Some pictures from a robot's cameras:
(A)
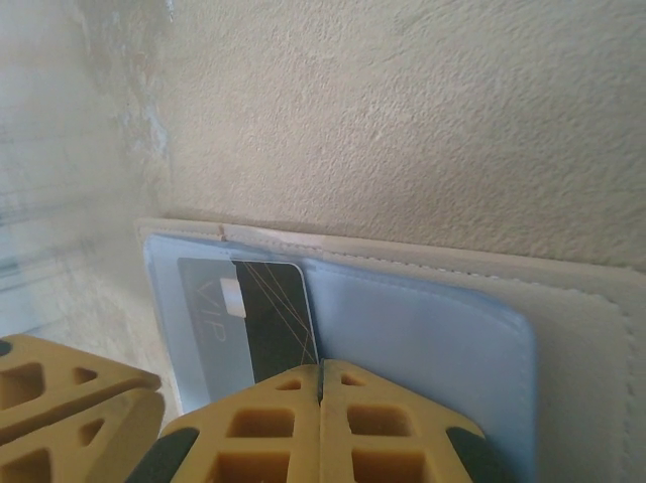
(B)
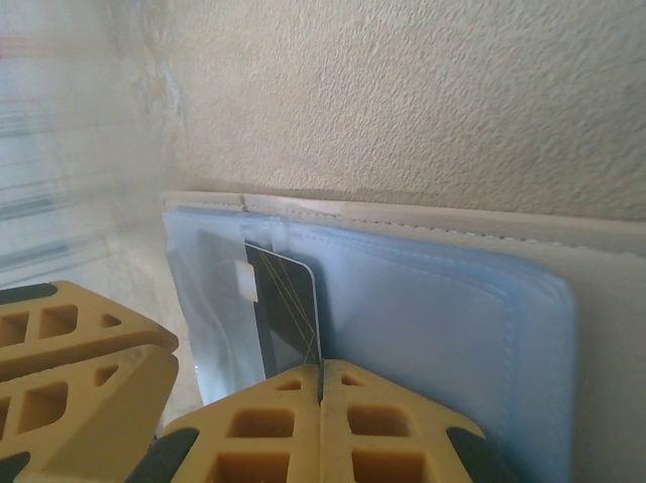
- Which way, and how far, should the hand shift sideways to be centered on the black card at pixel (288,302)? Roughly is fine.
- 9mm left.
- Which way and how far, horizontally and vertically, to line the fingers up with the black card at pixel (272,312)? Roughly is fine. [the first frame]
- 13mm left; 9mm up.
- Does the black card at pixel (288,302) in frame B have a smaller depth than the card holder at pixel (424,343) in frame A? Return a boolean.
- False
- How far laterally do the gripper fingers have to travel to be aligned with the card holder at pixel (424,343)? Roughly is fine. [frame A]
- 19mm right.
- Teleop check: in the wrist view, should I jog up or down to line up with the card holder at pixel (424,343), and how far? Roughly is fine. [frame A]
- 22mm up.
